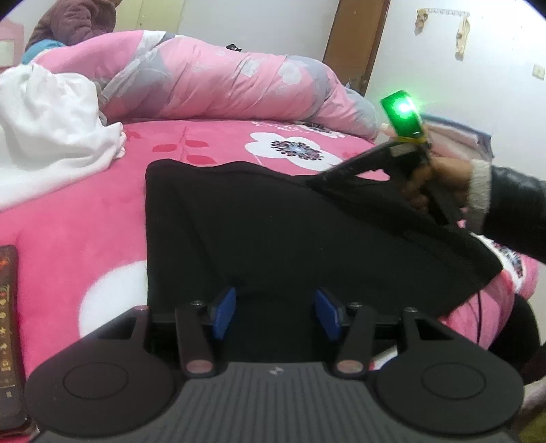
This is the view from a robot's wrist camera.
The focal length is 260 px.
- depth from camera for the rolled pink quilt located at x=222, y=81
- 57.0 centimetres
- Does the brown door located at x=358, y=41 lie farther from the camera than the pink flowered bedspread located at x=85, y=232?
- yes
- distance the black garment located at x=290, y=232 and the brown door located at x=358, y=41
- 257.0 centimetres
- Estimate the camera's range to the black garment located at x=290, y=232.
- 21.5 centimetres
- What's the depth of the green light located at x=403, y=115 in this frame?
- 21.6 centimetres
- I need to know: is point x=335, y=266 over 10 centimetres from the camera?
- yes
